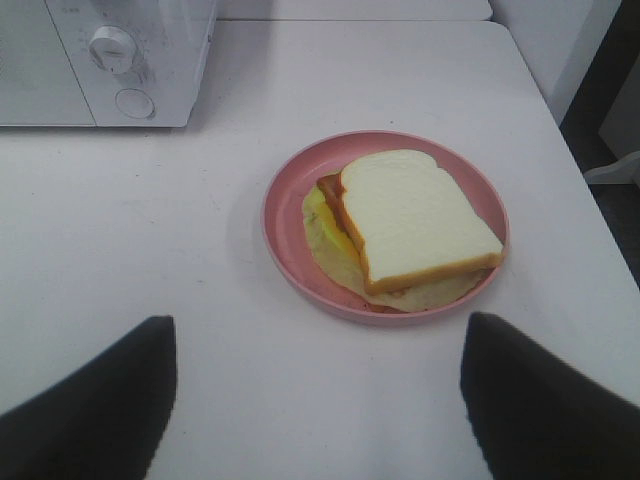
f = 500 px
1. Checking: how far is pixel (45, 182) from my camera right now? Tell me briefly.
About 49.1 centimeters.
2. Can you tell how far pixel (127, 444) is from the camera? Tell me briefly.
It's roughly 9.2 centimeters from the lens.
3. Compute the norm of the vector from pixel (143, 282) to pixel (361, 358). Tell me briefly.
Around 19.0 centimeters, point to point.
4. in the picture how much farther away pixel (199, 185) is than pixel (361, 358)
Tell me briefly.
11.2 centimeters more distance.
5. So how far away from us is pixel (526, 296) in this picture? Tell me briefly.
Its depth is about 41.4 centimeters.
6. the depth at pixel (143, 282)? Tell me briefly.
It's roughly 41.8 centimeters from the lens.
